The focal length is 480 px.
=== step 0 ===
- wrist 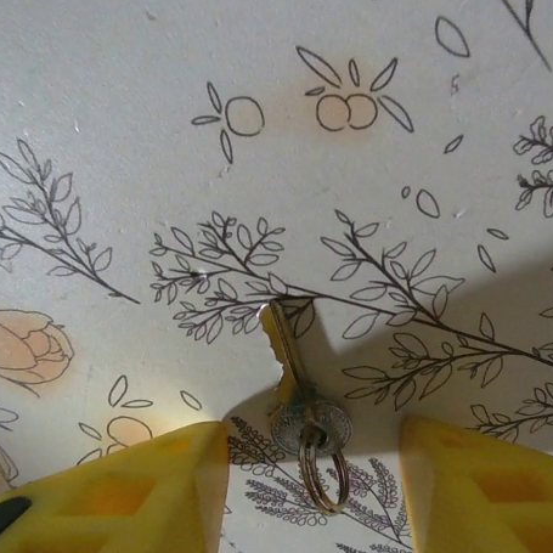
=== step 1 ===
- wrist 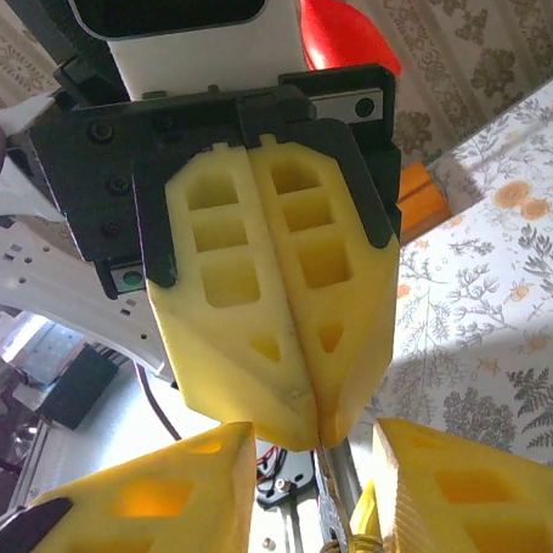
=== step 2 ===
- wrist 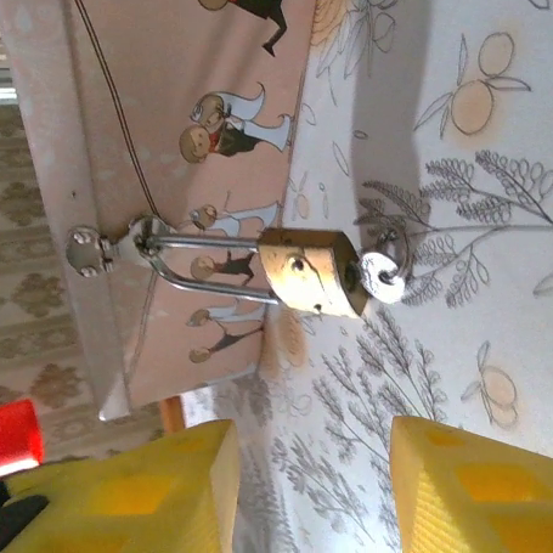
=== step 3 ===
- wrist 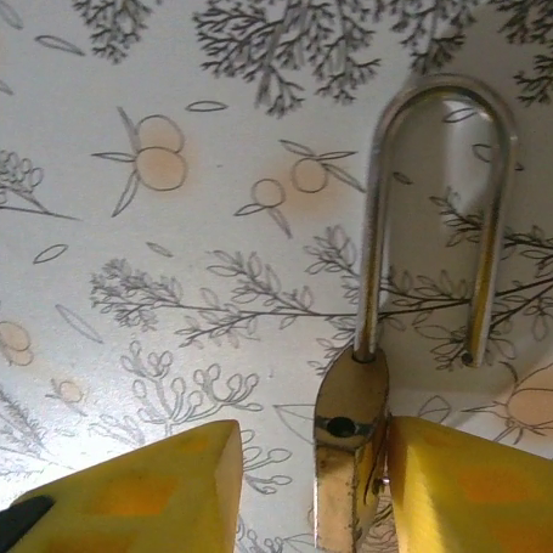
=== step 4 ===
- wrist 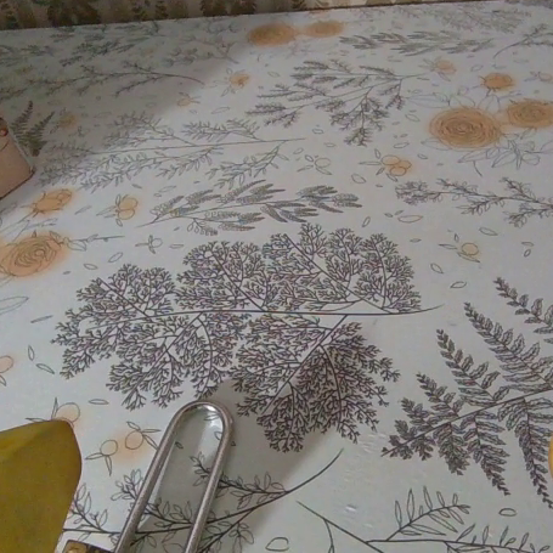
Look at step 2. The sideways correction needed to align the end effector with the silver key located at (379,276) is 2.0 cm right.
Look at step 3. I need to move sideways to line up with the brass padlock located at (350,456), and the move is 0.6 cm right.
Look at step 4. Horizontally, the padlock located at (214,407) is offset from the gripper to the left.
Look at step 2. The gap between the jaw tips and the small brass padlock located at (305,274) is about 5.2 cm.
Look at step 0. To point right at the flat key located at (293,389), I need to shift 0.4 cm left and 1.3 cm up.
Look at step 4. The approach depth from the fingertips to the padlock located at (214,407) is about 6.6 cm.
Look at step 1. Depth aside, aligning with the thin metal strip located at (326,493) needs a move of 0.2 cm right and 0.9 cm down.
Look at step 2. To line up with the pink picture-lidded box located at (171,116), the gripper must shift left.
